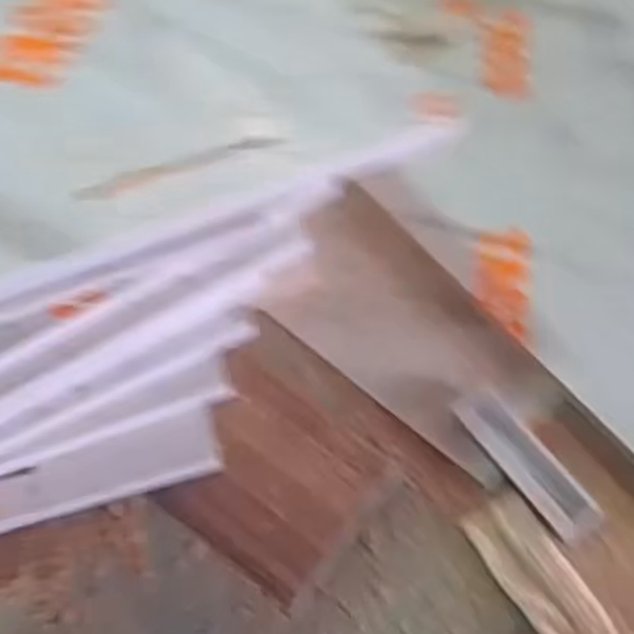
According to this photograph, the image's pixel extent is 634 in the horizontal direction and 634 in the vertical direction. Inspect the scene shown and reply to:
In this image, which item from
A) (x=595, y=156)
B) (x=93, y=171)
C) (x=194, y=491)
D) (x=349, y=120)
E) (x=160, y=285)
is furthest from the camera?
(x=595, y=156)

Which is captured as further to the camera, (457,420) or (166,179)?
(457,420)

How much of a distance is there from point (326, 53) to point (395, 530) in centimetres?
36.0

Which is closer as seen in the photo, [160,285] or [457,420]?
[160,285]

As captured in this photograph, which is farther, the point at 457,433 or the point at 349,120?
the point at 457,433

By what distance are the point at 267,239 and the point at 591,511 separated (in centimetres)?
31.8

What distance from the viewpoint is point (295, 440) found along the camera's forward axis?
70.7 centimetres

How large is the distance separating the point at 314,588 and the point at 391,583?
0.190ft

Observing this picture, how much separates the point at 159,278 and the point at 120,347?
2.38 inches

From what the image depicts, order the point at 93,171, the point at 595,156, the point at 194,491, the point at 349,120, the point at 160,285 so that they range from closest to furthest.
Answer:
the point at 93,171 → the point at 349,120 → the point at 160,285 → the point at 194,491 → the point at 595,156

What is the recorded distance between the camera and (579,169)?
0.77 metres

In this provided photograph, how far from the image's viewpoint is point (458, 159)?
79.2 centimetres

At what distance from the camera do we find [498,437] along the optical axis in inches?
27.16

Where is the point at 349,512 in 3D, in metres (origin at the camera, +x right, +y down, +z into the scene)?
(0.026, 0.151, 0.683)

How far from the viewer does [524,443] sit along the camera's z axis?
68.5cm

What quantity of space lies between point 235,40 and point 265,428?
31.3 centimetres

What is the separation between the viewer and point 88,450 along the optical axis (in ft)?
2.19

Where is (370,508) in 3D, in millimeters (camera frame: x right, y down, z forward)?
(42, 148, 682)

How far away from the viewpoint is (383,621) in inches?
25.39

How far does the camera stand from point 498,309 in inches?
28.56

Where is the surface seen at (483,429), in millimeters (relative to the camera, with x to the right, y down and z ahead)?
(133, 89, 694)

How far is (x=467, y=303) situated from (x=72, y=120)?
0.37 metres

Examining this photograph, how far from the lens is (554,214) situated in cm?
77.3
